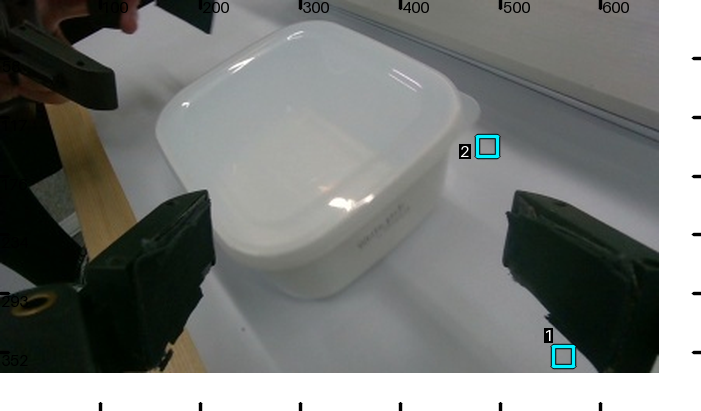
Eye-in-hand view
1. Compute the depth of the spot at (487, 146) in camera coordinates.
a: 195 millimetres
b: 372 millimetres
a
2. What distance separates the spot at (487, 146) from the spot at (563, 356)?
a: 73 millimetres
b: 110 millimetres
b
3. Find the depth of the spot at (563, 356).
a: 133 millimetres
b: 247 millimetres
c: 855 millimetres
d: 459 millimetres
a
